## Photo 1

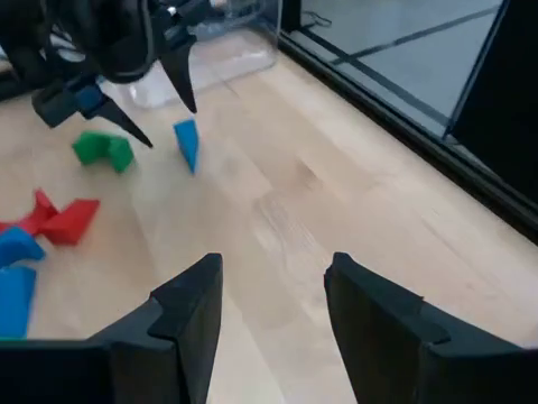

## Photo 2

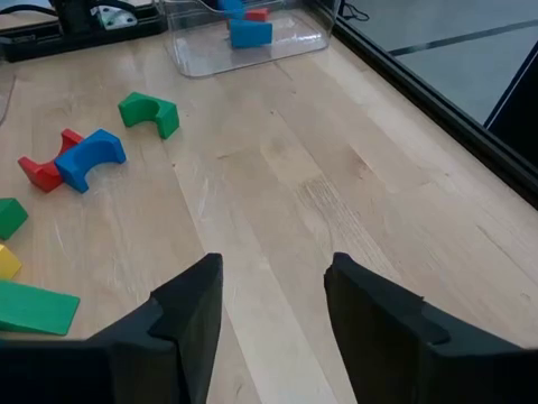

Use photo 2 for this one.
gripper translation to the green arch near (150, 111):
Left by 4.7 inches / up by 0.3 inches / forward by 13.0 inches
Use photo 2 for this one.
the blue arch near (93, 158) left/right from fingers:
Left by 6.5 inches
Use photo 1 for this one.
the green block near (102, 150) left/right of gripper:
Left
